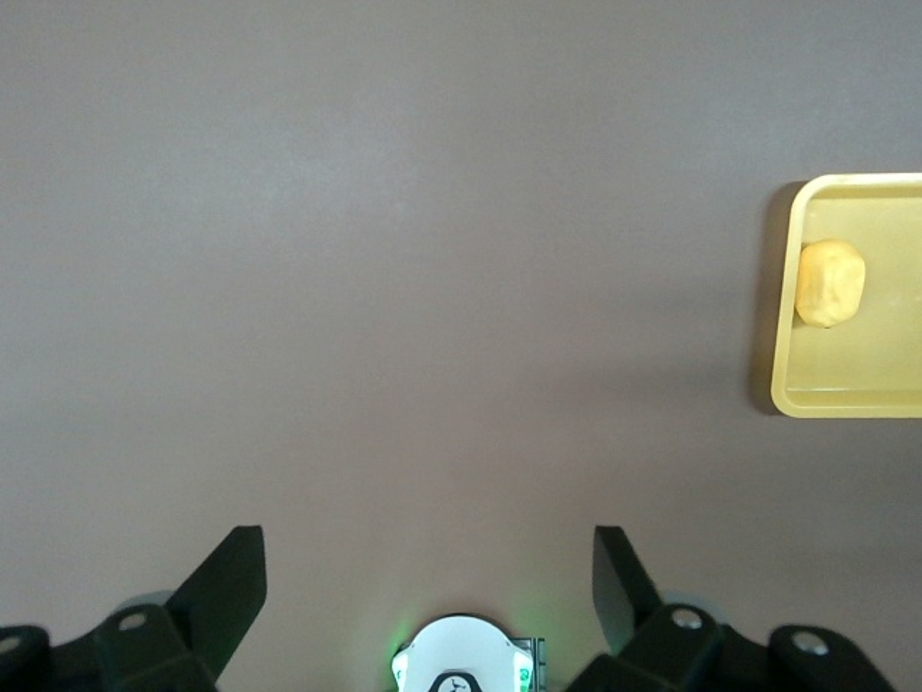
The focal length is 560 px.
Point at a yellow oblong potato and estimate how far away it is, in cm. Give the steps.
Pixel: (830, 273)
Endpoints: (826, 325), (834, 239)
Size in pixels = √((834 - 826)² + (325 - 239)²) = 86 px
Real size ≈ 9.1 cm
Depth = focal length · real size / size in pixels = 560 · 9.1 / 86 = 59.3 cm
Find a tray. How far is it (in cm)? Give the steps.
Pixel: (856, 368)
Endpoints: (846, 175), (846, 417)
Size in pixels = 417 - 175 = 242 px
Real size ≈ 26.3 cm
Depth = focal length · real size / size in pixels = 560 · 26.3 / 242 = 60.9 cm
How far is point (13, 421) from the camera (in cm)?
70.2
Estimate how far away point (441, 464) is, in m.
0.68
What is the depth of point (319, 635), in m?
0.75
